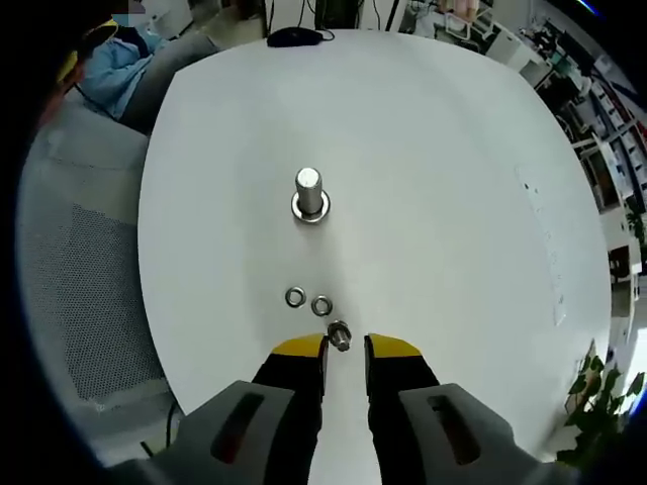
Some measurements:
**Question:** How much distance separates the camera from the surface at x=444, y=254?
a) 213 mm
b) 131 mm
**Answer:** a

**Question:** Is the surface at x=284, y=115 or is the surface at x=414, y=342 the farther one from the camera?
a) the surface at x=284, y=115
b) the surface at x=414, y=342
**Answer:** a

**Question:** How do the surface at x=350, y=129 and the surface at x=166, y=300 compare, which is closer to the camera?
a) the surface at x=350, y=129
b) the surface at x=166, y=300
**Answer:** b

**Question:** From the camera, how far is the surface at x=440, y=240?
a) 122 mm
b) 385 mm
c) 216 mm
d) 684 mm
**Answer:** c

